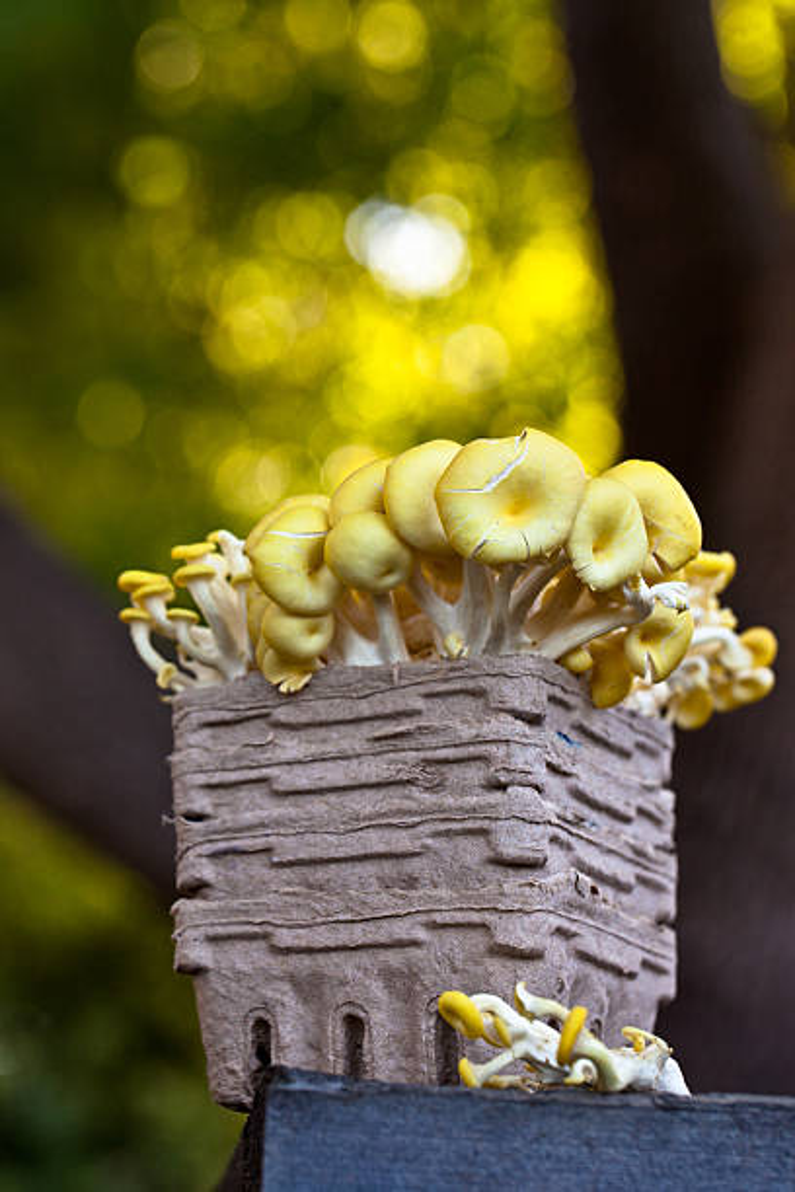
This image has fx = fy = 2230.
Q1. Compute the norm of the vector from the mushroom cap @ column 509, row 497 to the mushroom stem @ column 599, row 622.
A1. 5.4 centimeters

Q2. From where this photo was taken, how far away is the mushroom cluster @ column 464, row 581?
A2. 59.8 centimeters

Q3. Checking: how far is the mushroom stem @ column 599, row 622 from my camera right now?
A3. 60.2 centimeters

